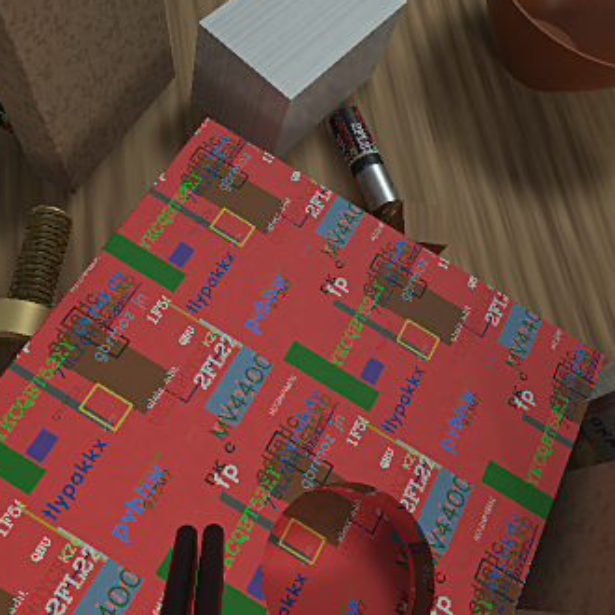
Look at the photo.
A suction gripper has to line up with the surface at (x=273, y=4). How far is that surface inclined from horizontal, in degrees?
0°
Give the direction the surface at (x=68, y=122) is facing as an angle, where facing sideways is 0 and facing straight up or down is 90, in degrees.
11°
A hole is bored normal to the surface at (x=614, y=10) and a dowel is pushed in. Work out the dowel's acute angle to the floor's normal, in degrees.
55°
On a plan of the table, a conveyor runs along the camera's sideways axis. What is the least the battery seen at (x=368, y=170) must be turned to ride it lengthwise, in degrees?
68°
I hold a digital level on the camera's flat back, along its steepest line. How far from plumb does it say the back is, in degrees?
65°
